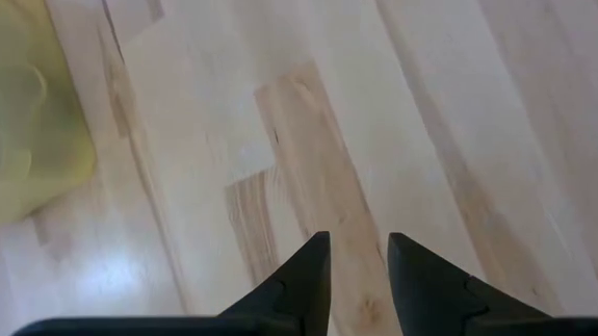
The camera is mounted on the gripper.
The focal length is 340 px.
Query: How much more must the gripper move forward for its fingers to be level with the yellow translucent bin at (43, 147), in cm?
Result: about 11.1 cm
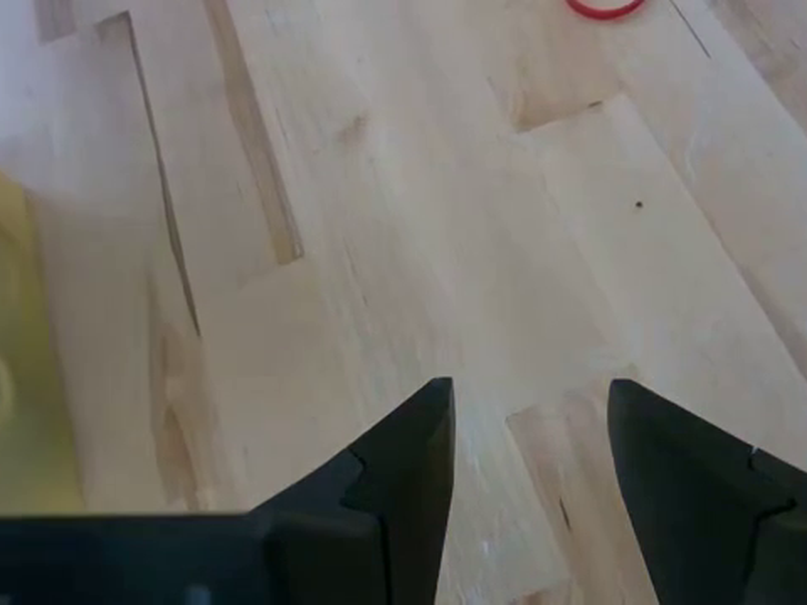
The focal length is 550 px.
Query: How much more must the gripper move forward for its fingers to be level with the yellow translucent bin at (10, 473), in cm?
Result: about 3.1 cm
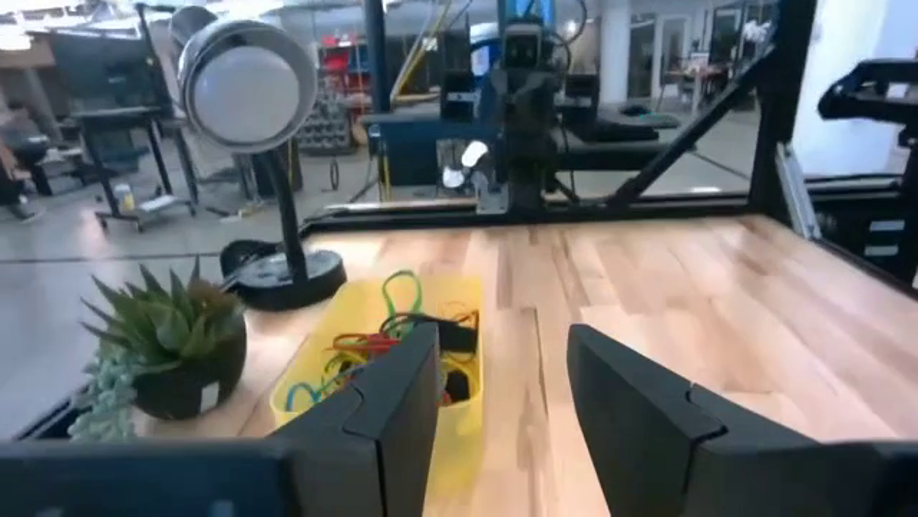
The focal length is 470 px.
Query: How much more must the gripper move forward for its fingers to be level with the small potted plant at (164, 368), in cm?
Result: about 18.1 cm
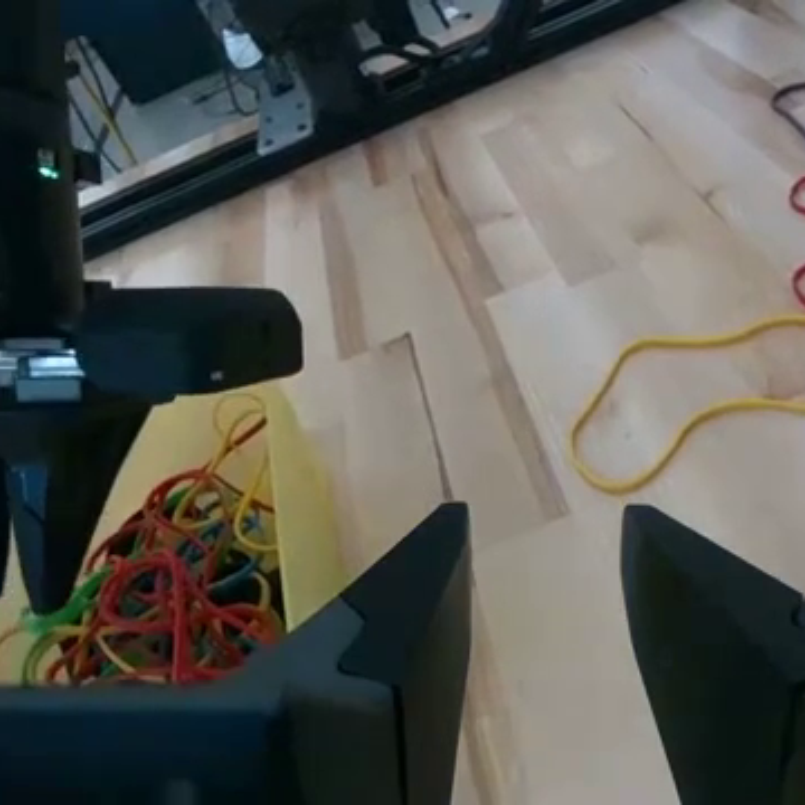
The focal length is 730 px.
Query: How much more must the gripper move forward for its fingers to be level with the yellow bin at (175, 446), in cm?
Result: about 21.0 cm
